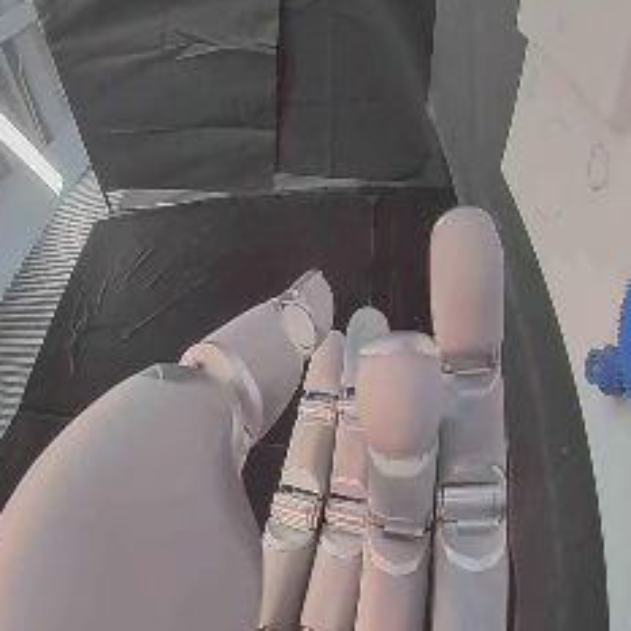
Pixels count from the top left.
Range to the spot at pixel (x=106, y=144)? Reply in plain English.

Measured from the camera, the spot at pixel (x=106, y=144) is 1.188 m away.

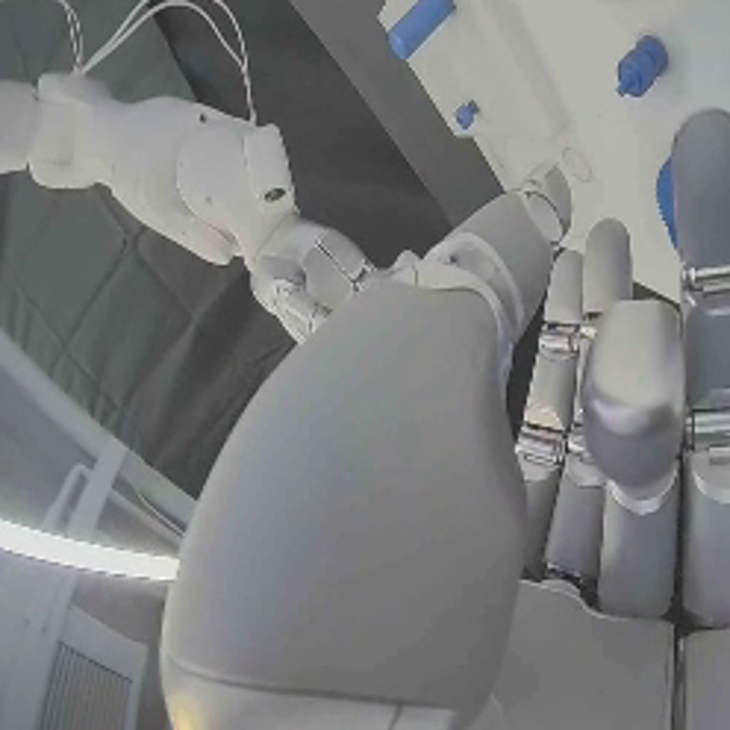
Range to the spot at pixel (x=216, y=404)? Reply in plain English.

Measured from the camera, the spot at pixel (x=216, y=404) is 1.275 m away.

